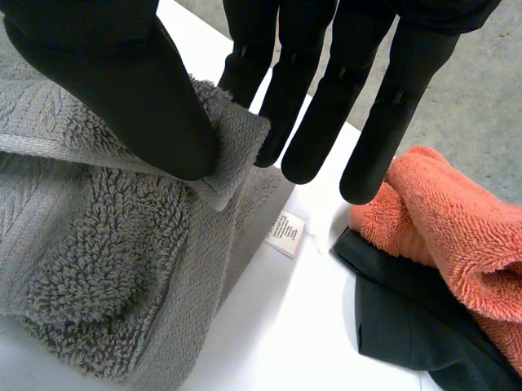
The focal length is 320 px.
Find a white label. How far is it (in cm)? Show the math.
Pixel: (283, 235)
Edge pixels: (273, 225), (300, 241)
Size in the image = sqrt((300 - 273)^2 + (241 - 225)^2) = 31 px
Real size: about 2.5 cm
Depth = focal length * real size / size in the image = 320 * 2.5 / 31 = 25.8 cm
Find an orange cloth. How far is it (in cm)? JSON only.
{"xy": [440, 221], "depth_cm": 17.9}
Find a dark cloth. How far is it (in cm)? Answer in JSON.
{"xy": [408, 326], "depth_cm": 21.3}
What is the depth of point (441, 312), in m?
0.219
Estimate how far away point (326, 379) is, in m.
0.181
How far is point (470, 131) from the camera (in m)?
0.543
